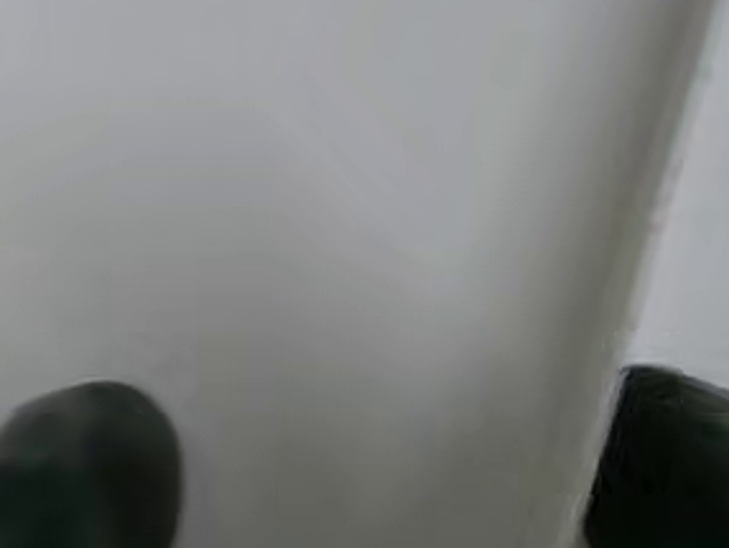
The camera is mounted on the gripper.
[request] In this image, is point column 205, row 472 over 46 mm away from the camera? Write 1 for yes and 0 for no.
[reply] 1
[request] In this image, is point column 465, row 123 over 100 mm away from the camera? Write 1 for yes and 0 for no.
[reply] 1
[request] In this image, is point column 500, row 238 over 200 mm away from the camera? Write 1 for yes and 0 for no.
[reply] 0
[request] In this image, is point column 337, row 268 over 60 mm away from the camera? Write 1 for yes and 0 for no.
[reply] 1
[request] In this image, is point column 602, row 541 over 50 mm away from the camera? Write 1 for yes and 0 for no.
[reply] 1
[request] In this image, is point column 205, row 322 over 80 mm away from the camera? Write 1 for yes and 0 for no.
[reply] 1
